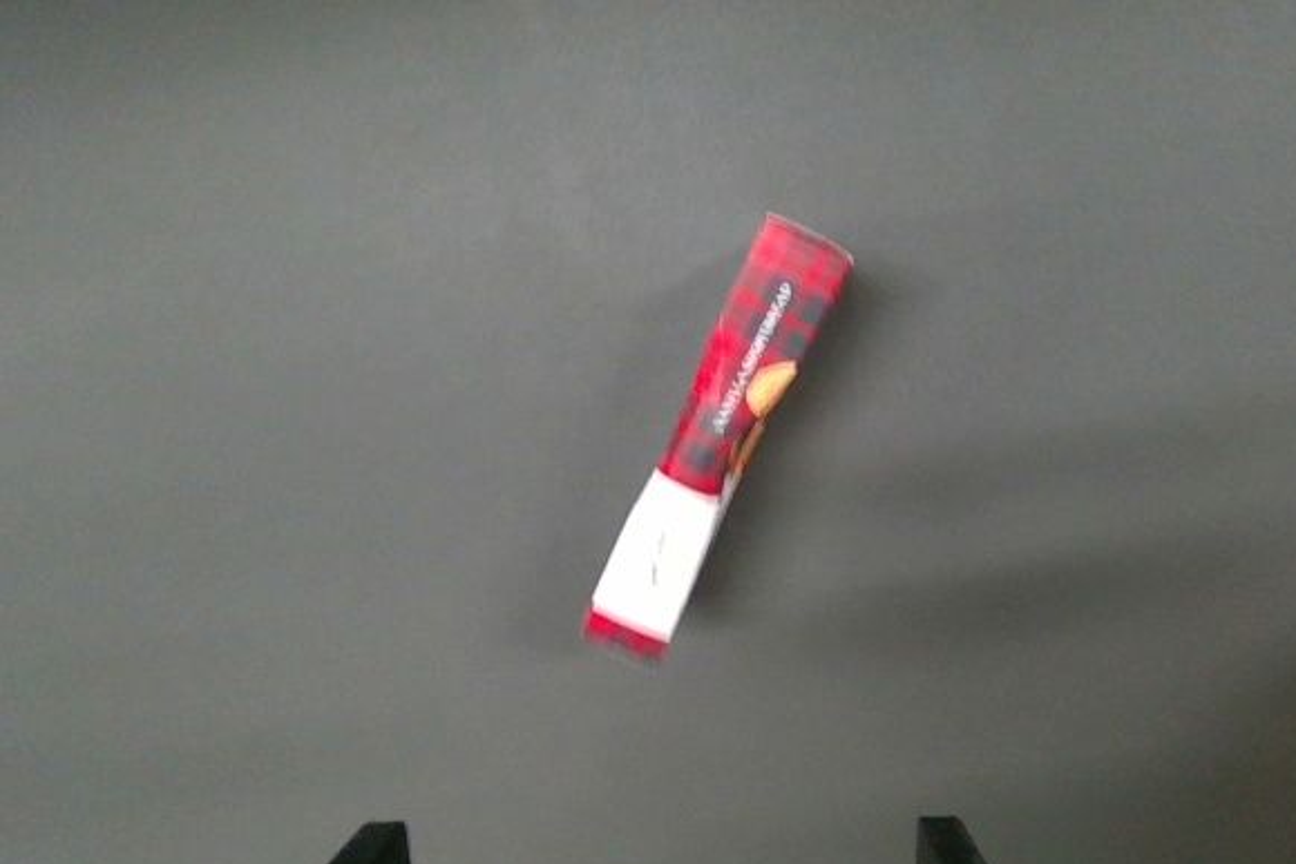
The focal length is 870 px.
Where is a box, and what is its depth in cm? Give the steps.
Position in the image: (720, 436)
Edge pixels: (614, 642), (813, 235)
Size in the image = √((813 − 614)² + (642 − 235)²) = 453 px
True size ≈ 20.3 cm
Depth = focal length × true size ÷ size in the image = 870 × 20.3 ÷ 453 = 39.0 cm
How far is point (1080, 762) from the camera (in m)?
0.53
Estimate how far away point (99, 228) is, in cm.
47.8
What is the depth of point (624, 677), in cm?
53.2
